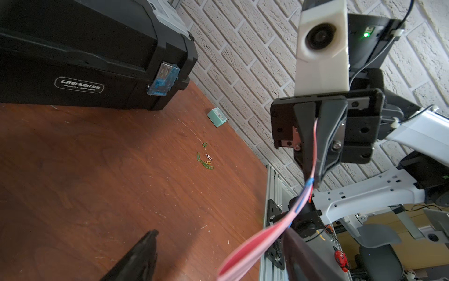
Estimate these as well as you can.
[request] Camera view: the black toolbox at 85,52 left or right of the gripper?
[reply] Looks like left.
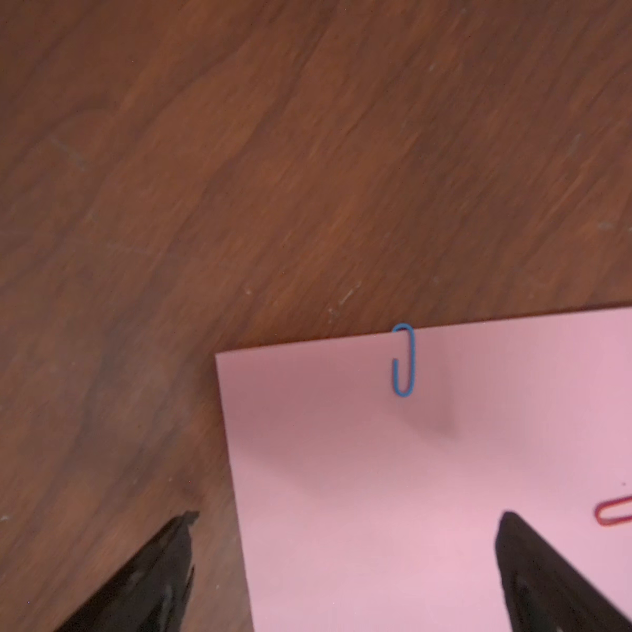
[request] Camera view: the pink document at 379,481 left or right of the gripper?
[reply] Looks like right.
